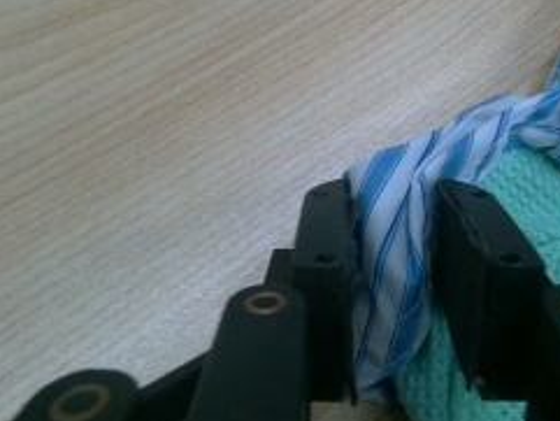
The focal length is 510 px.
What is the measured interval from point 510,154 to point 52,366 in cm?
10.1

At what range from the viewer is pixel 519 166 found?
0.094 m

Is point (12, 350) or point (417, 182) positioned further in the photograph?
point (12, 350)

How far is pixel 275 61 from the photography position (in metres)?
0.123

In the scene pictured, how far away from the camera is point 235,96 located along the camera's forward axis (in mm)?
121

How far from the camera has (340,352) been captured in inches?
2.82

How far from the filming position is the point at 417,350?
0.278 feet

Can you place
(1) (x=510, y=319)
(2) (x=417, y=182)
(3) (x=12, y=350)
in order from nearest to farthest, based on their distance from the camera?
(1) (x=510, y=319)
(2) (x=417, y=182)
(3) (x=12, y=350)

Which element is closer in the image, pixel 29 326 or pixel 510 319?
pixel 510 319

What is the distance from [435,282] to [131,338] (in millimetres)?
63

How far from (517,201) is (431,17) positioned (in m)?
0.060

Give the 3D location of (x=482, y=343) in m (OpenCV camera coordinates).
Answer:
(0.028, 0.019, 0.068)

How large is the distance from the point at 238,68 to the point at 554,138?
2.88 inches

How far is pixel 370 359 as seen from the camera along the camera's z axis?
86 millimetres

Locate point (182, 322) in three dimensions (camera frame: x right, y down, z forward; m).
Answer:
(-0.020, 0.023, 0.109)

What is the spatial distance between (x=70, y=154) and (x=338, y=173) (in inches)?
2.36

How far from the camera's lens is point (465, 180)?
9.3 cm

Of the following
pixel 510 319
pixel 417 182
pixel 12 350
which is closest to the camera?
pixel 510 319

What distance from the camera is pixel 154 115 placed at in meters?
0.120

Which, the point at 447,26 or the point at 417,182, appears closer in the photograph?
the point at 417,182

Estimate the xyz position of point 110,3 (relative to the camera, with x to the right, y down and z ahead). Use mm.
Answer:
(-41, -51, 128)

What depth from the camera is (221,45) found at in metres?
0.125

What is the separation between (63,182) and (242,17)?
5.7 cm
